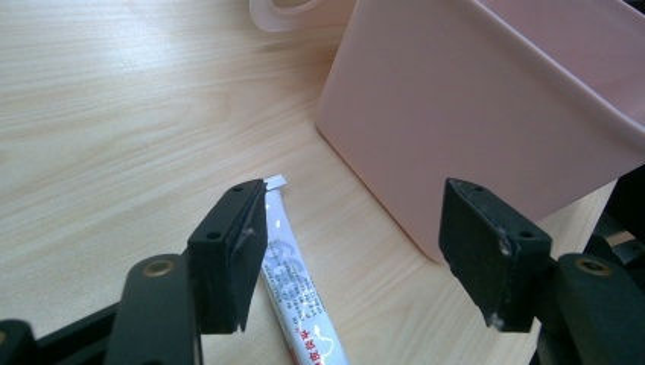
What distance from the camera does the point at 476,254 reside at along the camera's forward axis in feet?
0.27

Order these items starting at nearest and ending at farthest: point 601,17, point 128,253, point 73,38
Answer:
1. point 128,253
2. point 73,38
3. point 601,17

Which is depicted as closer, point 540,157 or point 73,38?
point 540,157

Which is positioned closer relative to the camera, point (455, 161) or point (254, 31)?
point (455, 161)

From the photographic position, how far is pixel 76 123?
0.597 ft

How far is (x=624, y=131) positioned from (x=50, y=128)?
0.26m

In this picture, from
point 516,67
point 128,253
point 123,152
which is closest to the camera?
point 516,67

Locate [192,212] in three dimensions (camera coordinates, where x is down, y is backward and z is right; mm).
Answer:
(16, -178, -70)

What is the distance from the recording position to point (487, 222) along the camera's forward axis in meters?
0.08

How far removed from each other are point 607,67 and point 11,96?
0.41 m

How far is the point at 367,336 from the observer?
17.3 cm

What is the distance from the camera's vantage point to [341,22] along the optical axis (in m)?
0.34

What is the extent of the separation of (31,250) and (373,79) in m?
0.18

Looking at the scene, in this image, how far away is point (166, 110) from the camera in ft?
0.68

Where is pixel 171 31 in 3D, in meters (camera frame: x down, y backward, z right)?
(-0.115, -0.249, -0.115)

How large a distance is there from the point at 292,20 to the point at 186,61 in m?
0.10

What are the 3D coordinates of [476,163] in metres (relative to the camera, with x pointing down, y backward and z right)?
(-0.009, -0.158, 0.074)

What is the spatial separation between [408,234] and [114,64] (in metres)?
0.22

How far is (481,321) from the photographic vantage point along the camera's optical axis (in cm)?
20.2

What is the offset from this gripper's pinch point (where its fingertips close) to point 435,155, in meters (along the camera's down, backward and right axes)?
(-0.022, -0.060, 0.050)

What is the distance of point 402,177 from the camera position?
198 mm

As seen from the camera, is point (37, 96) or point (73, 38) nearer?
point (37, 96)

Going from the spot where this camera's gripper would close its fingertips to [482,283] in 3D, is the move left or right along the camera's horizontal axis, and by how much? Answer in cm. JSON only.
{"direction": "right", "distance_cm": 2.9}

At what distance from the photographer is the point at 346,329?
17.1cm

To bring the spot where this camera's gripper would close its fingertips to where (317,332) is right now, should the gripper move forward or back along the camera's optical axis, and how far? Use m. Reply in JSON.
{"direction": "forward", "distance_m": 0.033}

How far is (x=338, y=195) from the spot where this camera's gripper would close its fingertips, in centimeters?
10.4
